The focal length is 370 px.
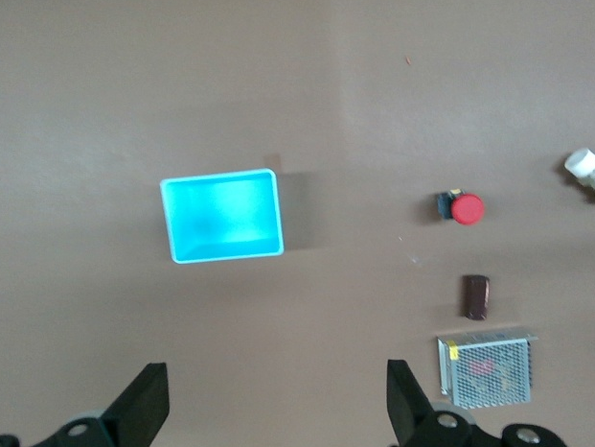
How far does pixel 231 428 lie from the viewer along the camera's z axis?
0.595m

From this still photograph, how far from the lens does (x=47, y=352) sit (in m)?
0.589

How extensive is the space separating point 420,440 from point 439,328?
506 mm

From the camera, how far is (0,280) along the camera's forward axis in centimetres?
57.4

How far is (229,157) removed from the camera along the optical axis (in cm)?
53.0

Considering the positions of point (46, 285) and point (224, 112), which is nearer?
point (224, 112)

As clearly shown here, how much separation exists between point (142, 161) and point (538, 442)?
54.8 centimetres

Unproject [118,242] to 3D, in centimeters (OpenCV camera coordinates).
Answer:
(-26.8, 2.8, 55.7)

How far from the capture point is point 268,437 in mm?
595

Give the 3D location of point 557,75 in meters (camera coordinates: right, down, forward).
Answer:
(0.350, -0.199, 0.494)

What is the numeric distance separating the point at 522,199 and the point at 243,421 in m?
0.543

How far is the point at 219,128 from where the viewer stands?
52.5 cm

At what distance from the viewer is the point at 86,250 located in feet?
1.840

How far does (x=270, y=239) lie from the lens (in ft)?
1.779

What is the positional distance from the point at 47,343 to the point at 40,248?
0.506 feet

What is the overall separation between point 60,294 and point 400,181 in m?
0.540

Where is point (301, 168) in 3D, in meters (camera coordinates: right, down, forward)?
(0.005, -0.078, 0.528)

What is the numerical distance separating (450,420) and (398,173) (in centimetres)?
45.1

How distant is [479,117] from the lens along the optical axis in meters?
0.507

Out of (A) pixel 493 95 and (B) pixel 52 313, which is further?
(B) pixel 52 313
